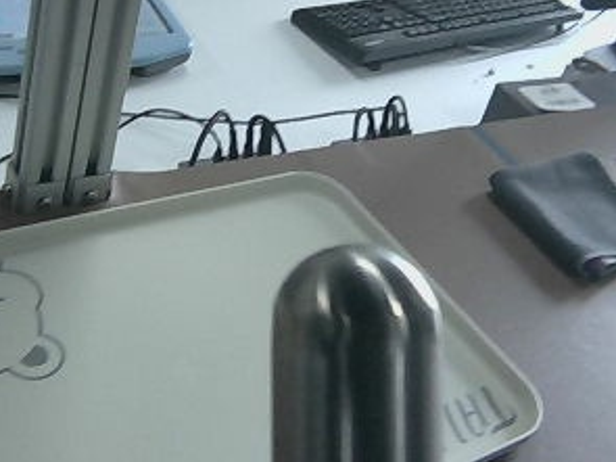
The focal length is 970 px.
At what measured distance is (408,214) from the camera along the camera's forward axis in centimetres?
76.6

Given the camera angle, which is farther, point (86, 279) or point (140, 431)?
point (86, 279)

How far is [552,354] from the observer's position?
2.217 feet

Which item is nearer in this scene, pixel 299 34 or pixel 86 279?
pixel 86 279

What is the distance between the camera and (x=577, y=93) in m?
1.066

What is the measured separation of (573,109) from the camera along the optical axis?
1.025 m

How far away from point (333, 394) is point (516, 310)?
612 millimetres

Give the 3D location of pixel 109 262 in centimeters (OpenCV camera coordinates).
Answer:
(-12.8, 2.0, 63.1)

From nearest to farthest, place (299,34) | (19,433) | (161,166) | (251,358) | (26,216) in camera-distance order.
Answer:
(19,433) < (251,358) < (26,216) < (161,166) < (299,34)

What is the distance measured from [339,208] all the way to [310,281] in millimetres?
626

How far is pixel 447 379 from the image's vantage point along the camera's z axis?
0.628 metres

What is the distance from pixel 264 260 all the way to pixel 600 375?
9.41 inches

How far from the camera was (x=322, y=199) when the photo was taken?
74.5 cm

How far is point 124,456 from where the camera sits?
51.9cm

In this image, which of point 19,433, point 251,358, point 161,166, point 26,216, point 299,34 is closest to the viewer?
point 19,433

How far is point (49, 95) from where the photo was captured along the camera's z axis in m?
0.605

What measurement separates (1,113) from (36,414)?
1.459ft

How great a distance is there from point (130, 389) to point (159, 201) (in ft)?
0.524

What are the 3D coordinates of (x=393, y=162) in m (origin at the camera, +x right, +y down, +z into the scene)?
(0.072, -0.058, 0.819)

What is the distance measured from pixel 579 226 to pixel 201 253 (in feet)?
1.036

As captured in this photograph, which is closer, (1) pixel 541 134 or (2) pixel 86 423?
(2) pixel 86 423

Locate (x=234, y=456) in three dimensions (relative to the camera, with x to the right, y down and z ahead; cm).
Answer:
(-4.0, 12.1, 53.8)

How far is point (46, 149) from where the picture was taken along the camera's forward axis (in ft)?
2.061
